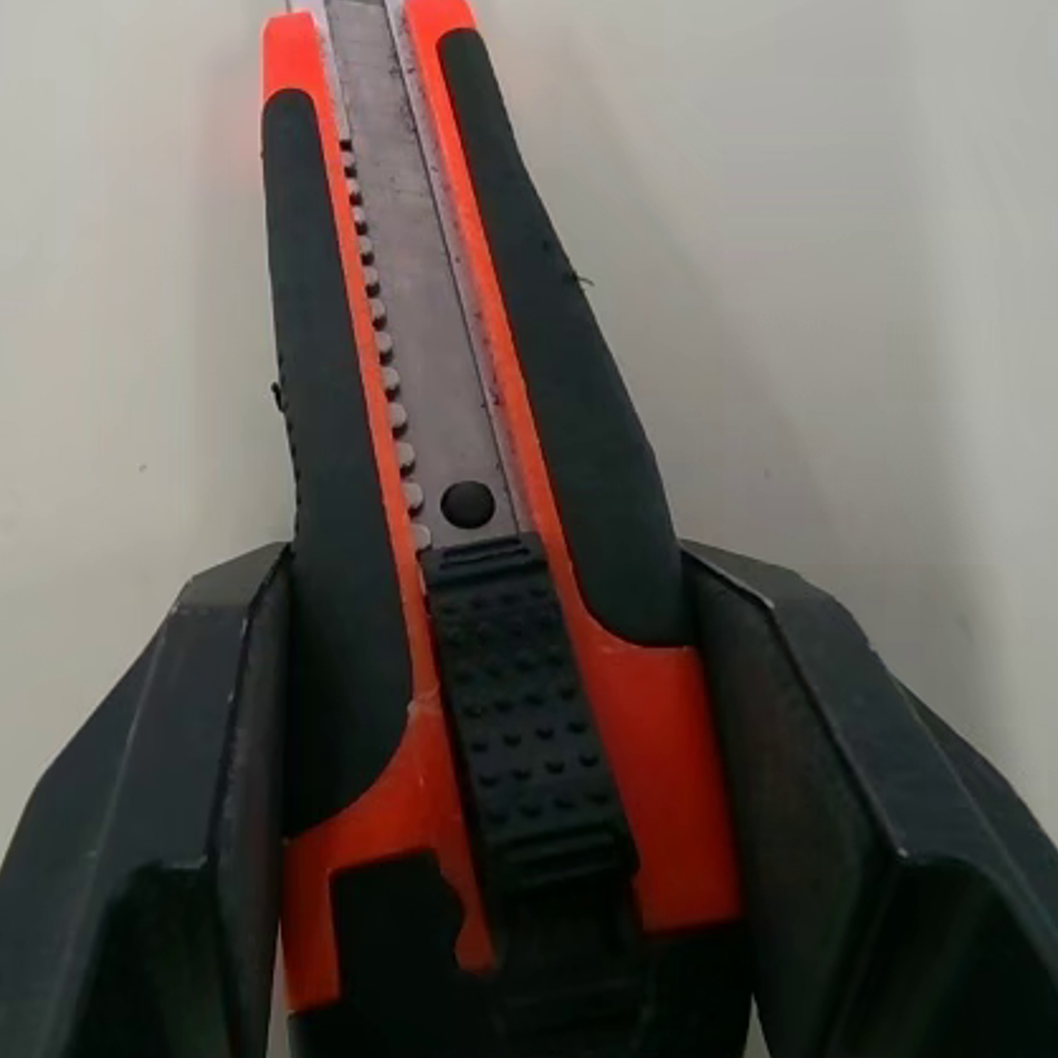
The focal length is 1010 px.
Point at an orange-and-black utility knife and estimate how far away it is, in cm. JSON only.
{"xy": [510, 871], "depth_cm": 7.4}
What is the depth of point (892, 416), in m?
0.107
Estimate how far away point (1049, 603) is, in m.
0.097
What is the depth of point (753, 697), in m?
0.076
